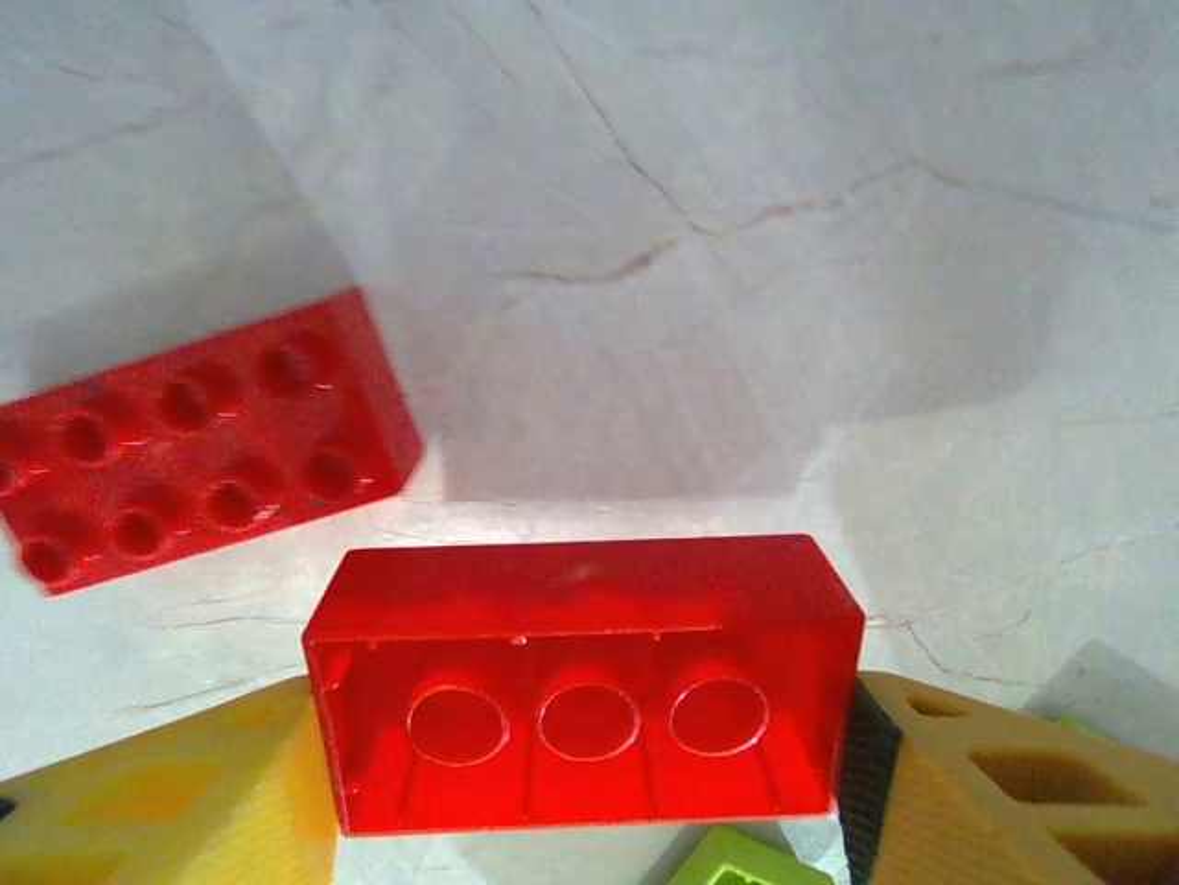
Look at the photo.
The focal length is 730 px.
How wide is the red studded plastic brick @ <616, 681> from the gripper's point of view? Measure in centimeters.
around 3.5 cm

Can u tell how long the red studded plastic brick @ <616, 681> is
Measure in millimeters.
around 63 mm

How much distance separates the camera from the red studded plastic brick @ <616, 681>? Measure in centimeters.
around 8.5 cm

